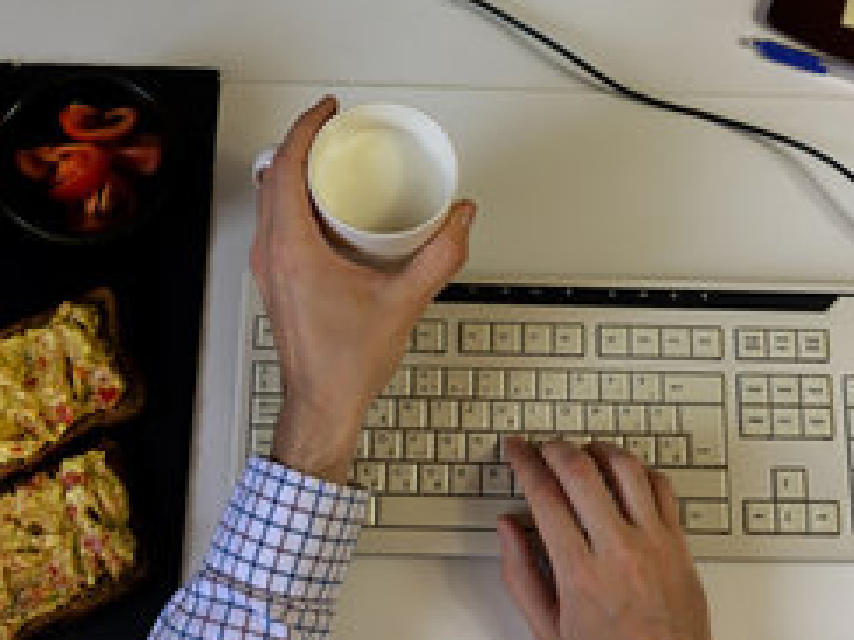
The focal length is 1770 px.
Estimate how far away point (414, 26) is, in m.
1.142
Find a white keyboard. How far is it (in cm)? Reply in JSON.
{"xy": [684, 407], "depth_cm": 103.7}
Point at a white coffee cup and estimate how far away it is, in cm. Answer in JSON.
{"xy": [379, 180], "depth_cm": 100.2}
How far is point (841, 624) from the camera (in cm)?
102.3
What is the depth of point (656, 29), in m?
1.154
